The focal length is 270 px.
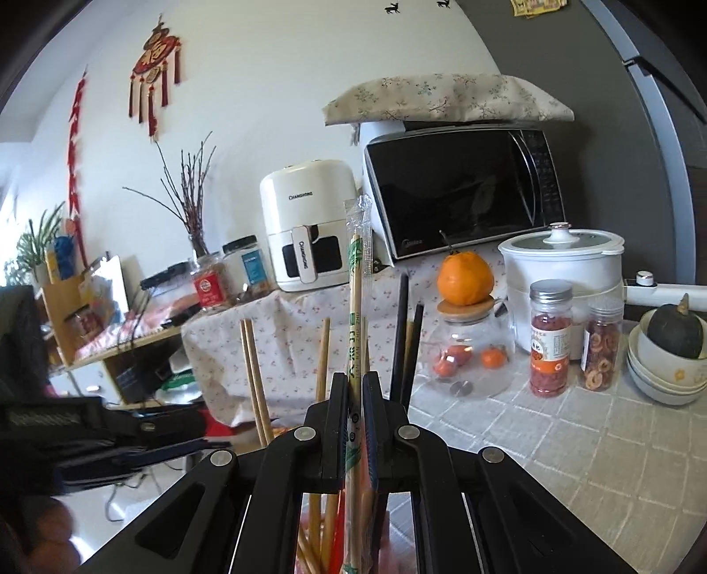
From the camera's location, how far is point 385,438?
78 mm

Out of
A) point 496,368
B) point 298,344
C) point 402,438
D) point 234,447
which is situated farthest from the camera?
point 234,447

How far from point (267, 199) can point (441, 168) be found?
39.1 cm

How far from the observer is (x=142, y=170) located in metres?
0.735

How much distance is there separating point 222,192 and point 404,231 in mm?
655

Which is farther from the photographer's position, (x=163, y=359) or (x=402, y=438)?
(x=163, y=359)

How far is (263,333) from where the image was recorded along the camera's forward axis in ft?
1.991

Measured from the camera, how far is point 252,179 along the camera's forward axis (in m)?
0.770

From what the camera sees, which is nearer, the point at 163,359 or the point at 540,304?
the point at 540,304

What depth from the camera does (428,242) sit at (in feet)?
1.696

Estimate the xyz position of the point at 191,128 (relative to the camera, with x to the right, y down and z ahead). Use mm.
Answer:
(-603, -671, 701)

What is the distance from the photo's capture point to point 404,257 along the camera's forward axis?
0.522 meters

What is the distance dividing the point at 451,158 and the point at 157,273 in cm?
105.8

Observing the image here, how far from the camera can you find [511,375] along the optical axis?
1.170ft

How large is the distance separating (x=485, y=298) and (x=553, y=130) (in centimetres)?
67.0

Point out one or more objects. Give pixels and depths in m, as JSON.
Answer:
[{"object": "wrapped chopsticks", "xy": [356, 353], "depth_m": 0.126}]

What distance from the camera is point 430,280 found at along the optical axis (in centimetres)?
56.4

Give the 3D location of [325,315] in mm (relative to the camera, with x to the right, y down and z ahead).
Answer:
(-66, 11, 593)
